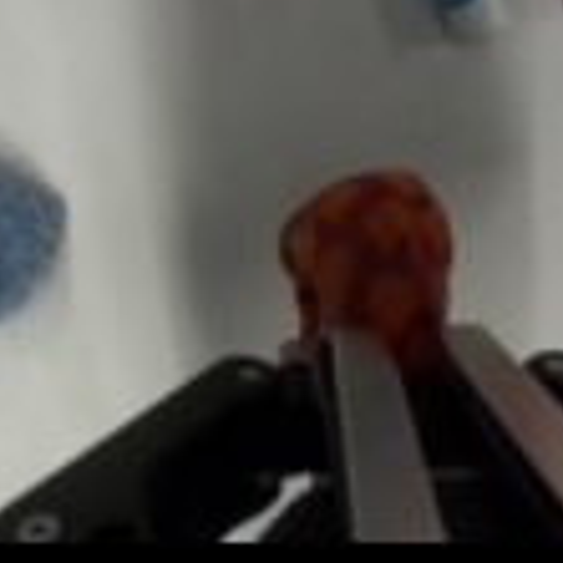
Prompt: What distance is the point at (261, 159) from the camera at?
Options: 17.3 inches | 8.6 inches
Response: 8.6 inches

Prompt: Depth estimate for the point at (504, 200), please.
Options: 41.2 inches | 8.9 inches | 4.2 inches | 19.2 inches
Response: 8.9 inches

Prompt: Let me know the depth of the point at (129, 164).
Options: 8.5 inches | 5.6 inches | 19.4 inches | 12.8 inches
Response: 8.5 inches

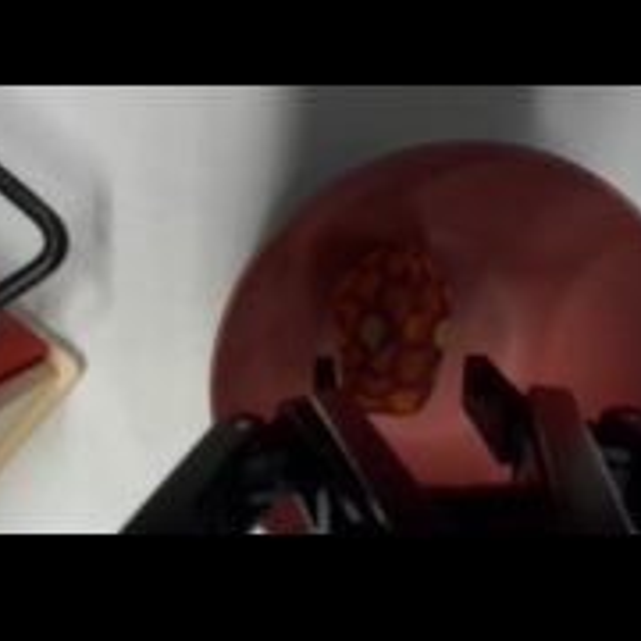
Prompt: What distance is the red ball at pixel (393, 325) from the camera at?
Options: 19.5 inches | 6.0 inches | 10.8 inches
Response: 6.0 inches

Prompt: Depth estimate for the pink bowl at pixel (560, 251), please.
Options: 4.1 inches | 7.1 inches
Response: 7.1 inches

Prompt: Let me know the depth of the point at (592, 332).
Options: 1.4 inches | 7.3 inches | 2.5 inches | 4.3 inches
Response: 7.3 inches

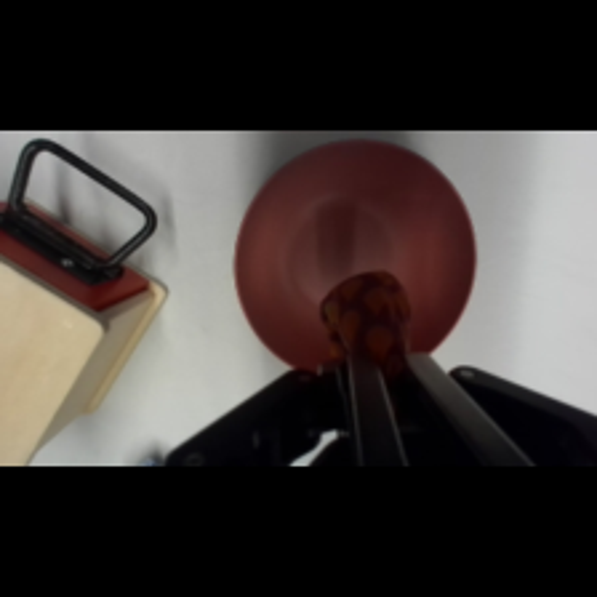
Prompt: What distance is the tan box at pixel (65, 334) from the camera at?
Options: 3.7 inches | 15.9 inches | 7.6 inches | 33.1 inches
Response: 7.6 inches

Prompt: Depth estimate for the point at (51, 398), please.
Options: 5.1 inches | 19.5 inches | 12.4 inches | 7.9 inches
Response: 7.9 inches

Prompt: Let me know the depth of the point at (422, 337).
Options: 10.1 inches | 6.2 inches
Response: 10.1 inches

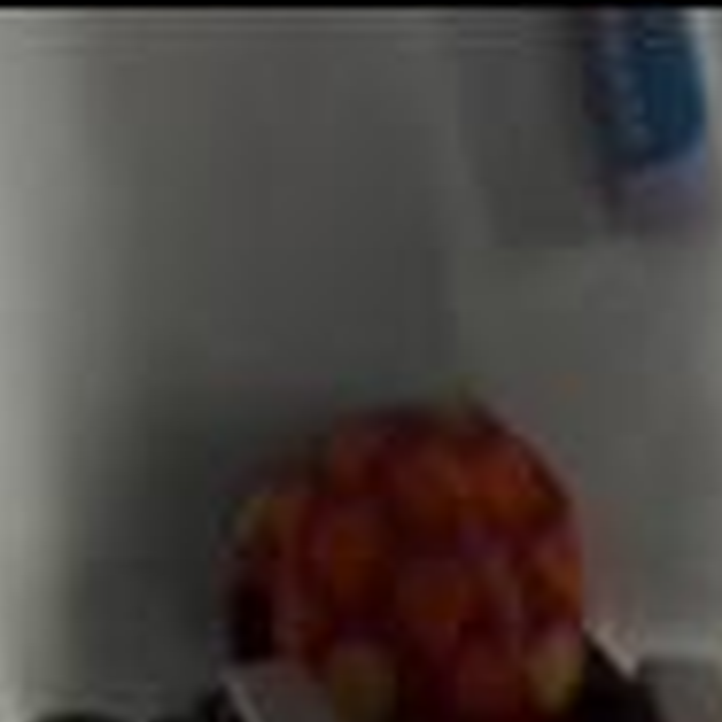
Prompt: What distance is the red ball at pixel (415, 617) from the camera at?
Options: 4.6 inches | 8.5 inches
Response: 4.6 inches

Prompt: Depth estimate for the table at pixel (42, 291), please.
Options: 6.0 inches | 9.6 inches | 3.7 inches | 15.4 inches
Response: 6.0 inches

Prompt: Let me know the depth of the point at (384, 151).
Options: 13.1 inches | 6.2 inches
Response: 6.2 inches

